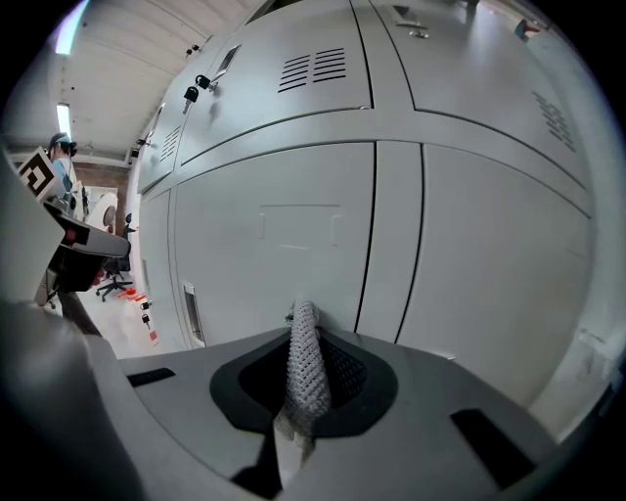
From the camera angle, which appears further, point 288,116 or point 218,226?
point 218,226

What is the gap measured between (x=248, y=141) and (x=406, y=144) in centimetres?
13.2

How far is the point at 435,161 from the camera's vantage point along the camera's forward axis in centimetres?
6.9

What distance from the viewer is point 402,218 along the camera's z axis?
81 millimetres

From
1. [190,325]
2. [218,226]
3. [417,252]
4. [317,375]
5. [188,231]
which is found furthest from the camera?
[190,325]

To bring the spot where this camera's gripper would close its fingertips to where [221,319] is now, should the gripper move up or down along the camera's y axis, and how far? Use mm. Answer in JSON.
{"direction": "down", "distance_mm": 27}

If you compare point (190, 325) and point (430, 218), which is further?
point (190, 325)

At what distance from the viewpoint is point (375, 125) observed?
79 millimetres

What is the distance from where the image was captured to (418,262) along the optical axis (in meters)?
0.080

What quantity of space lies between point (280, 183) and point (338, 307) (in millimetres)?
103

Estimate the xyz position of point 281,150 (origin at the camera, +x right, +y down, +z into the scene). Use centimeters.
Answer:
(-2.6, -8.3, 10.4)

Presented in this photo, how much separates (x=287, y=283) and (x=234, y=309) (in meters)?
0.077

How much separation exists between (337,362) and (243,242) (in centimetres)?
11.7

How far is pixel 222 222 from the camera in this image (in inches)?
5.21

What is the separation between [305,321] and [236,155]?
160 mm

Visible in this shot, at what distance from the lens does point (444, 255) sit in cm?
7.4

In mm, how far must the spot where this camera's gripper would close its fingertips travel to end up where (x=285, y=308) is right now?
20

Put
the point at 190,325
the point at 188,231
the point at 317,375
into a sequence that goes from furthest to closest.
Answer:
the point at 190,325 > the point at 188,231 > the point at 317,375

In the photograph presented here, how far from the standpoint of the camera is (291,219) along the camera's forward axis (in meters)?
0.106

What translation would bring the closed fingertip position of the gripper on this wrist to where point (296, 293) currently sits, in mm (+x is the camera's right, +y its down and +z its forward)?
(-5, -22, 4)

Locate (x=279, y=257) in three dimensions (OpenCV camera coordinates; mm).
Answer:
(-26, 4, 113)

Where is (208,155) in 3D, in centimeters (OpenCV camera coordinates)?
(-12.3, -11.6, 13.5)

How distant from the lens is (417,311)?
0.270 ft

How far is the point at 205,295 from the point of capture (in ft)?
0.514

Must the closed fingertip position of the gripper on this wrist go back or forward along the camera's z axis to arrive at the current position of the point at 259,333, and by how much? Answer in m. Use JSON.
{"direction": "forward", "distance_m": 0.024}

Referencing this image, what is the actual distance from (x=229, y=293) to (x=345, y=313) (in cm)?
11.7

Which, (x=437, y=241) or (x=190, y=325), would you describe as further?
(x=190, y=325)
